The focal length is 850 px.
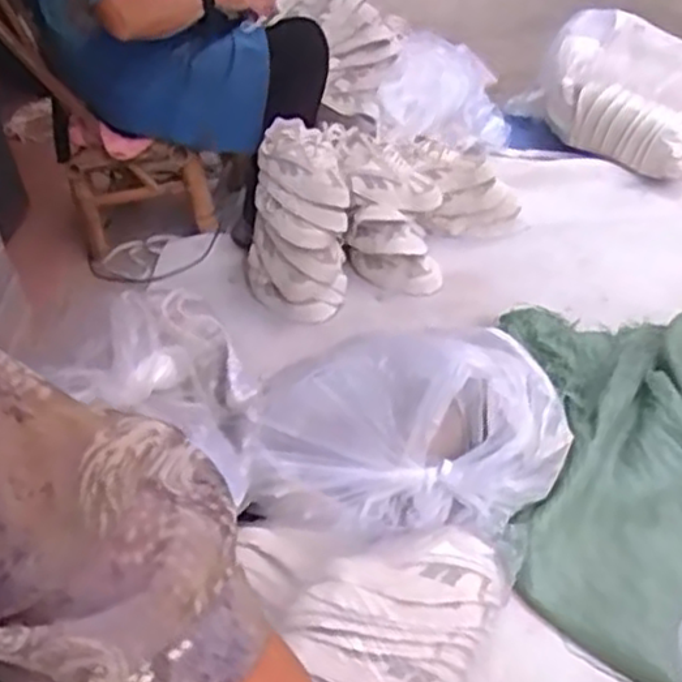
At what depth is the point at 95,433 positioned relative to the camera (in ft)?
0.93

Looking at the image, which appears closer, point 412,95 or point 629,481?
point 629,481

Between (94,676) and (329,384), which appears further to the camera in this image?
(329,384)

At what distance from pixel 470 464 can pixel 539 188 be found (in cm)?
116.1

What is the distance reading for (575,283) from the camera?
1521 mm

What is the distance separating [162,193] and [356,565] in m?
1.13

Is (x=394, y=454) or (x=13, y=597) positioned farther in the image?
(x=394, y=454)

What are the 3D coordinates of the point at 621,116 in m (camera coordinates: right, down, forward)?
(0.592, -0.475, 1.816)

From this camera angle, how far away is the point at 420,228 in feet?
5.49

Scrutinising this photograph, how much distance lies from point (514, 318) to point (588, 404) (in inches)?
7.64

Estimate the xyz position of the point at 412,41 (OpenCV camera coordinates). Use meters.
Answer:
(0.164, -0.686, 1.930)

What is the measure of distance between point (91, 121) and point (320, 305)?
63.1 cm

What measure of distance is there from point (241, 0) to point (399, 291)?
2.092ft

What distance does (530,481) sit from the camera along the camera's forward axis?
97.2 centimetres

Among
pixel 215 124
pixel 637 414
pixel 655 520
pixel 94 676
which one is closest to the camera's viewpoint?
pixel 94 676

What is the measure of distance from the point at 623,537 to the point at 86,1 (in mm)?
1241

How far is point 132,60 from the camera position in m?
1.56

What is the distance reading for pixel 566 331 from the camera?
1.27 m

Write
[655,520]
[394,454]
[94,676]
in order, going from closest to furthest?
[94,676]
[394,454]
[655,520]

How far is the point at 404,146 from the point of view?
65.19 inches

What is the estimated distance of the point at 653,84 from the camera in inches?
73.93

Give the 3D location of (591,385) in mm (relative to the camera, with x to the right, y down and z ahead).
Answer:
(345, 60, 1203)

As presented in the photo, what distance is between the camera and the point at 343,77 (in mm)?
1716
